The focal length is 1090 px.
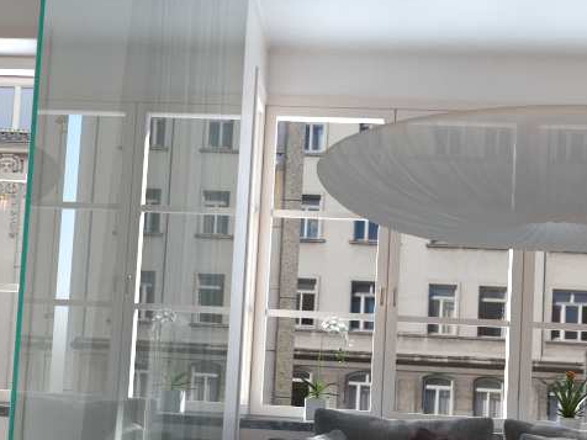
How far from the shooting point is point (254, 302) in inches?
226

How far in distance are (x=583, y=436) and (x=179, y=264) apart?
93.7 inches

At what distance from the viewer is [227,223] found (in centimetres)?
458

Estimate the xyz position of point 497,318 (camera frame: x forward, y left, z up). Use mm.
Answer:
(59428, -11061, -5382)

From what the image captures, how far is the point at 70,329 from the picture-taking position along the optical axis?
2223mm

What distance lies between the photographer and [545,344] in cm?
5805

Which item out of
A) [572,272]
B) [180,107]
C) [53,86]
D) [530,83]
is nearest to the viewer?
[53,86]

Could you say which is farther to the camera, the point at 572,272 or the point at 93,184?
the point at 572,272

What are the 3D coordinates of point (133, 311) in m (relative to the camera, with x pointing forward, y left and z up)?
(2.82, 0.42, -0.24)

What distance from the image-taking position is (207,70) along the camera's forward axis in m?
3.91

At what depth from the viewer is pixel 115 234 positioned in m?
2.59

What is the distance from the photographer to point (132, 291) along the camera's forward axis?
2795 millimetres

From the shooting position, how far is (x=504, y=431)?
4974mm

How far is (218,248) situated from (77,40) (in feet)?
7.19

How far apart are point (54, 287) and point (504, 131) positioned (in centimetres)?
122

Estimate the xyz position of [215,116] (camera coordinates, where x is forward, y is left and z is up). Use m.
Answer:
(4.13, 0.30, 0.39)

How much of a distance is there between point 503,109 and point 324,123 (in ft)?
205

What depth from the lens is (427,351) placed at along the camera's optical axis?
199 ft

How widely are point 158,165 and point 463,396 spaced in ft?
190

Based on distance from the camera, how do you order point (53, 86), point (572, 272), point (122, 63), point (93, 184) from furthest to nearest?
1. point (572, 272)
2. point (122, 63)
3. point (93, 184)
4. point (53, 86)

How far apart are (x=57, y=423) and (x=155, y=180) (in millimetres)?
1053

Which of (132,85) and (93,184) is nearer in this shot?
(93,184)

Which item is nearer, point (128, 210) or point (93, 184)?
point (93, 184)
